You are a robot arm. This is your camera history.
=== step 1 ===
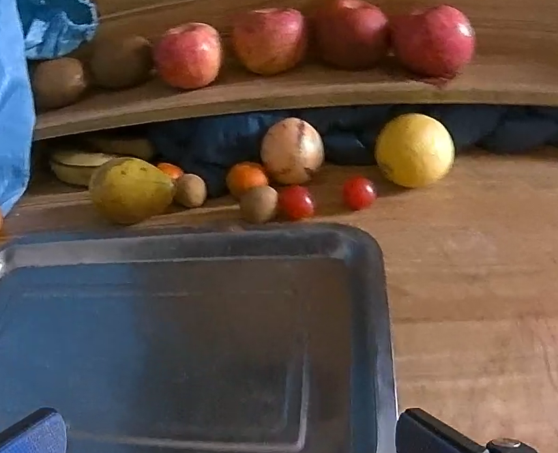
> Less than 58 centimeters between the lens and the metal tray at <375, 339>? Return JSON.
{"estimate": true}
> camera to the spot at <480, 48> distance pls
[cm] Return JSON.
{"estimate_cm": 45}
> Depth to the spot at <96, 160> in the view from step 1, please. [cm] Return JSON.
{"estimate_cm": 45}
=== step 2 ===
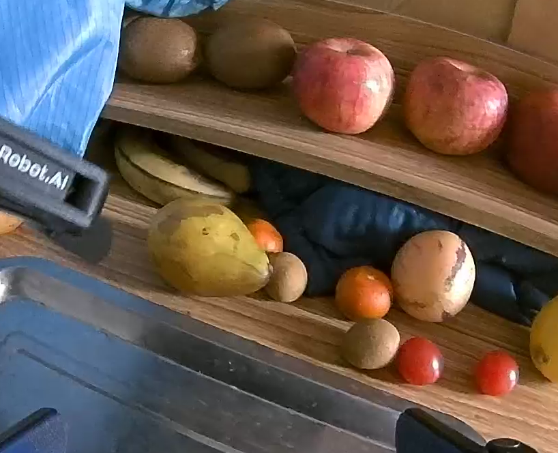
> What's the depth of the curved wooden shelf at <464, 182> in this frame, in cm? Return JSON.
{"estimate_cm": 30}
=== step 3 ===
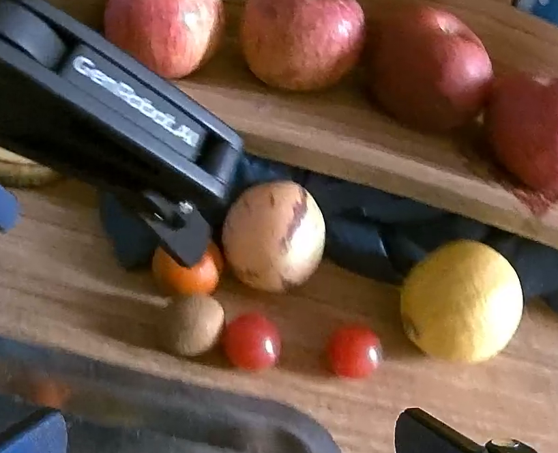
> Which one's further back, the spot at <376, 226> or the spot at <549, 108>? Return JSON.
{"estimate": "spot at <376, 226>"}
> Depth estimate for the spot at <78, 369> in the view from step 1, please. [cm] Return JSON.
{"estimate_cm": 28}
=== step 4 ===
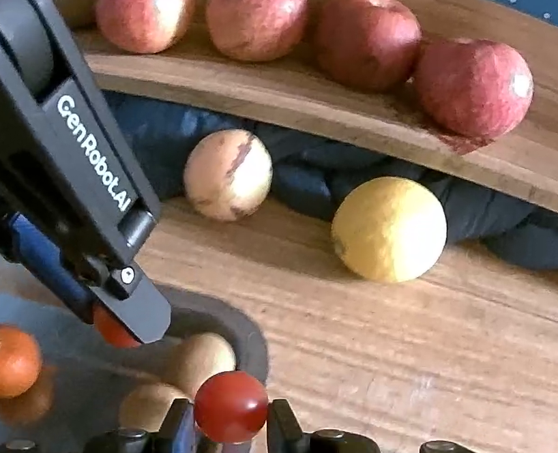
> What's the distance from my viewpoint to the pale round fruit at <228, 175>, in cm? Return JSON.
{"estimate_cm": 27}
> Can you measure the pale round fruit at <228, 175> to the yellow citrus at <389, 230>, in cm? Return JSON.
{"estimate_cm": 9}
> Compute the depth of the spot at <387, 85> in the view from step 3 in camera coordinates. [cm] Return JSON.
{"estimate_cm": 26}
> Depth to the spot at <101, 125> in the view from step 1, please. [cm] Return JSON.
{"estimate_cm": 43}
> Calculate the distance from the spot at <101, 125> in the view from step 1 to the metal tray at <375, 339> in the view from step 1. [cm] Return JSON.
{"estimate_cm": 31}
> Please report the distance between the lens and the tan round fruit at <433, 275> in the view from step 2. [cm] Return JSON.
{"estimate_cm": 27}
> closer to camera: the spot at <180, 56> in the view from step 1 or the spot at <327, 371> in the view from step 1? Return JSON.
{"estimate": "spot at <327, 371> in the view from step 1"}
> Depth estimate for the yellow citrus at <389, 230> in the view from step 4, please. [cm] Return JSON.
{"estimate_cm": 25}
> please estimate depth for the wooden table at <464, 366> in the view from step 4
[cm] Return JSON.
{"estimate_cm": 24}
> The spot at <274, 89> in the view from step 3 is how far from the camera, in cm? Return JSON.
{"estimate_cm": 27}
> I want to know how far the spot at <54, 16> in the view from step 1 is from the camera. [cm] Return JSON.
{"estimate_cm": 44}
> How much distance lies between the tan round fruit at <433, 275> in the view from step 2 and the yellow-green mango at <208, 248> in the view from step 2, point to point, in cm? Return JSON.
{"estimate_cm": 12}
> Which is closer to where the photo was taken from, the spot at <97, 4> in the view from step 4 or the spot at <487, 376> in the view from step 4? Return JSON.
{"estimate": "spot at <487, 376> in the view from step 4"}
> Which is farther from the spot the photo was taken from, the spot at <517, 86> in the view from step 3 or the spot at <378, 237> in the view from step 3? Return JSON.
{"estimate": "spot at <378, 237> in the view from step 3"}
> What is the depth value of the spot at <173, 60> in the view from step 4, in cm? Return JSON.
{"estimate_cm": 32}
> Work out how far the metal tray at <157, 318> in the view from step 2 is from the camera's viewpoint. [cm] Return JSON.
{"estimate_cm": 25}
